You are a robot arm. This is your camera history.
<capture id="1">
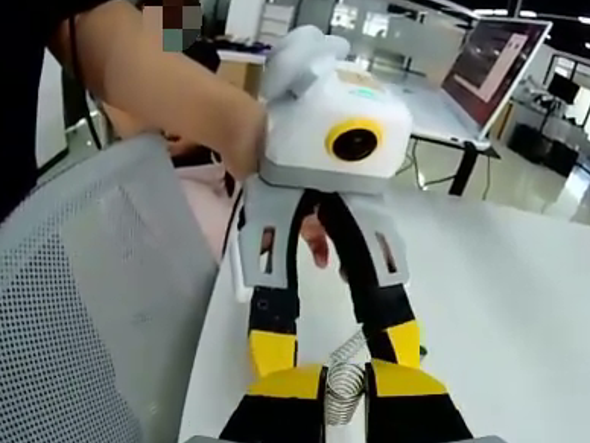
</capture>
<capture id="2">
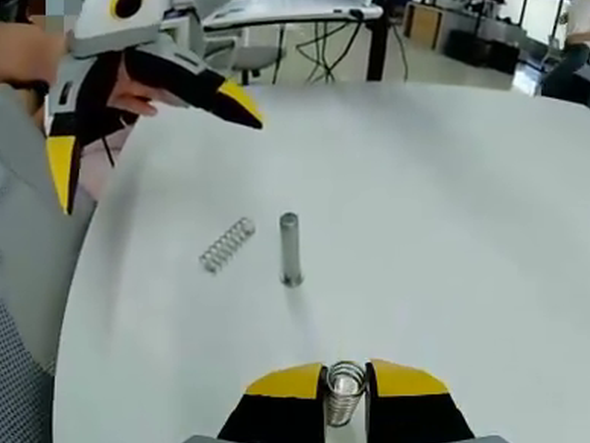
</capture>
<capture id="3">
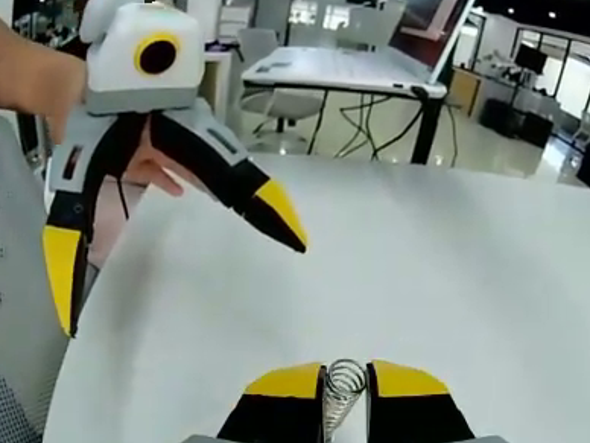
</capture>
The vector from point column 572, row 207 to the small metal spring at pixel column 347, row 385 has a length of 66.6 cm.
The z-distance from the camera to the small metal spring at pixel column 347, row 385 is 11.3 cm.
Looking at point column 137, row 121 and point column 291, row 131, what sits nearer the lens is point column 137, row 121.
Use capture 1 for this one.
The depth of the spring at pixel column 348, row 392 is 10.7 cm.
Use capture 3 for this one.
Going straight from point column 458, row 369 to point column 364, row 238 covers 17.3 cm.
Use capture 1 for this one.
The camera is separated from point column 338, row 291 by 36.4 cm.
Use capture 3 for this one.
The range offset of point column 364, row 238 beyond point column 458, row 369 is 13.6 cm.
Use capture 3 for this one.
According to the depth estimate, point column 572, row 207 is 48.0 cm from the camera.
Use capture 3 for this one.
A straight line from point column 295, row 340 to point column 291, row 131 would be 237.4 cm long.
